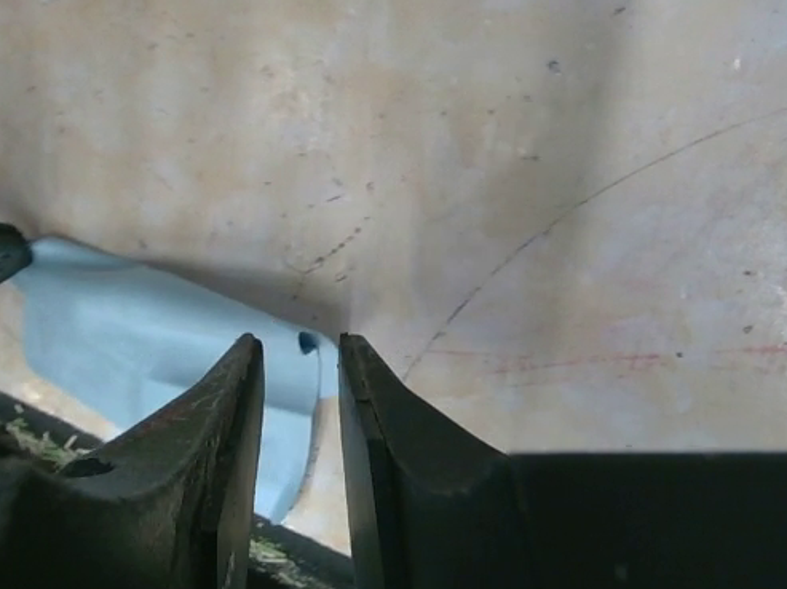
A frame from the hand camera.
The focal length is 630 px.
The light blue cloth at (122, 331) lies at roughly nine inches from the camera.
